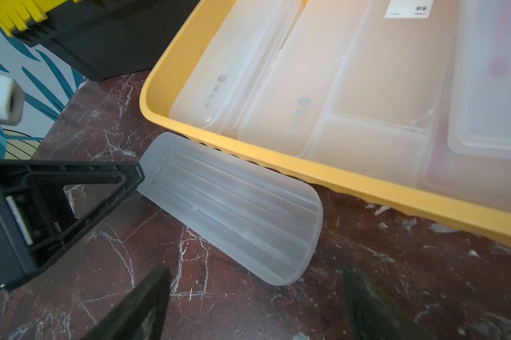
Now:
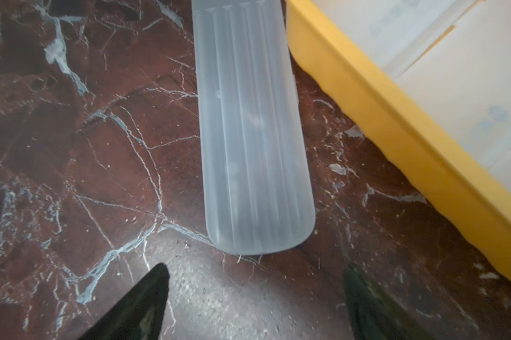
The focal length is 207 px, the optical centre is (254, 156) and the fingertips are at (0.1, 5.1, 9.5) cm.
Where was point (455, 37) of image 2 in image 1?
[271, 75]
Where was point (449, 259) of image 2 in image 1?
[344, 213]
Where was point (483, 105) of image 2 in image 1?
[294, 101]
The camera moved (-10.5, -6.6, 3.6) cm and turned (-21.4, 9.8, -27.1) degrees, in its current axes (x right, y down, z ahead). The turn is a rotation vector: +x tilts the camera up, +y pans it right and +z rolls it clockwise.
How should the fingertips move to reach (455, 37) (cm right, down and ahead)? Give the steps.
In image 1: (271, 75)
Lens distortion: small
Corrected for the turn = (271, 75) rotated by (21.4, -9.8, 27.1) degrees = (300, -16)
Shift in x = 300 - 455 = -155 px
Pixels from centre = 300 - 254 = 46 px
Depth = (focal length · move right - pixels from centre · move ahead) / shift = (207 · (-10.5) - 46 · 3.6) / (-155) = (-2173.5 - 165.6) / (-155) = -2339.1 / (-155) = 15.1 cm
Right of the camera ≈ 14.8 cm
Down from the camera ≈ -8.1 cm
Offset = (right, down, depth) - fingertips = (14.8, -8.1, 15.1) - (0.1, 5.1, 9.5) = (14.7, -13.2, 5.6) cm
Between the fingers? no
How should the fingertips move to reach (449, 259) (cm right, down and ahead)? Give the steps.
In image 1: (344, 213)
Lens distortion: small
Corrected for the turn = (344, 213) rotated by (21.4, -9.8, 27.1) degrees = (287, 159)
Shift in x = 287 - 449 = -162 px
Pixels from centre = 287 - 254 = 33 px
Depth = (focal length · move right - pixels from centre · move ahead) / shift = (207 · (-10.5) - 33 · 3.6) / (-162) = (-2173.5 - 118.8) / (-162) = -2292.3 / (-162) = 14.2 cm
Right of the camera ≈ 13.5 cm
Down from the camera ≈ 6.6 cm
Offset = (right, down, depth) - fingertips = (13.5, 6.6, 14.2) - (0.1, 5.1, 9.5) = (13.4, 1.5, 4.7) cm
Between the fingers? no
